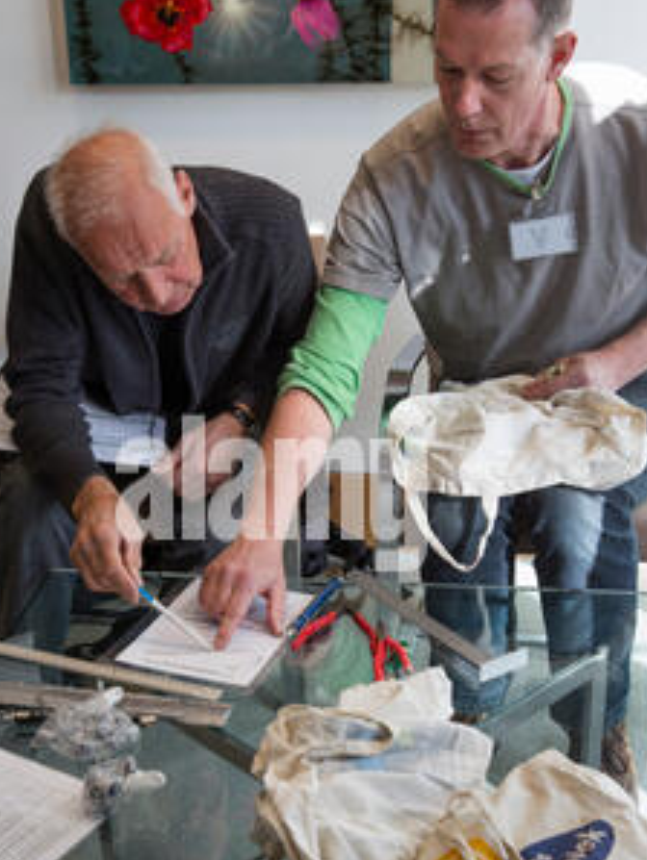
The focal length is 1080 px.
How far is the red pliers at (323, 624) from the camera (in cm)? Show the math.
Edge pixels: (300, 628), (412, 669)
Actual span across the line of sight ≈ 15.8 cm
Apparent span = √((412 − 300)² + (669 − 628)²) = 119 px
Depth = focal length × actual span / apparent span = 1080 × 15.8 / 119 = 143.4 cm
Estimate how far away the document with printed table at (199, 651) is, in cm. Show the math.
Edge pixels: (115, 660), (311, 595)
Actual span across the line of sight ≈ 26.6 cm
Apparent span = √((311 − 115)² + (660 − 595)²) = 206 px
Depth = focal length × actual span / apparent span = 1080 × 26.6 / 206 = 139.5 cm
